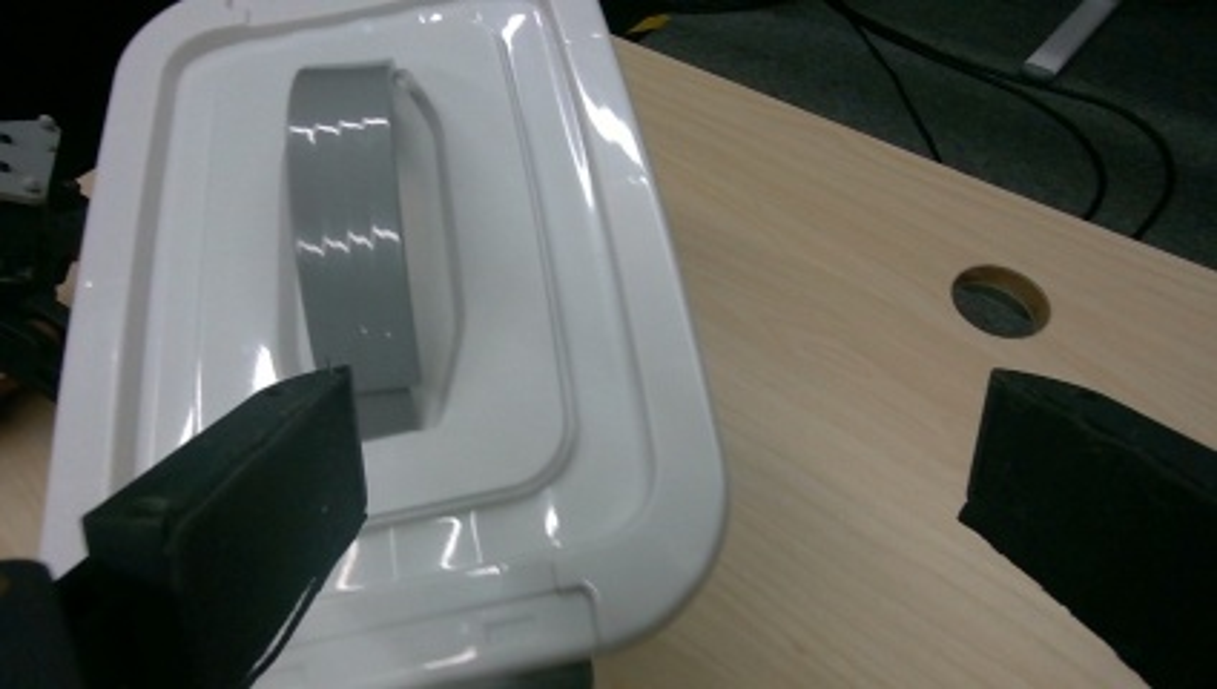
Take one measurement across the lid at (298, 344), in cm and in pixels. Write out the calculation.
Actual span ≈ 18.1 cm
Edge pixels: (70, 344), (693, 344)
Span in pixels = 693 - 70 = 623 px
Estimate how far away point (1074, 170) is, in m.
1.246
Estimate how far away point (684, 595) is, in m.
0.147
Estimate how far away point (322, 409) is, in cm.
7.7
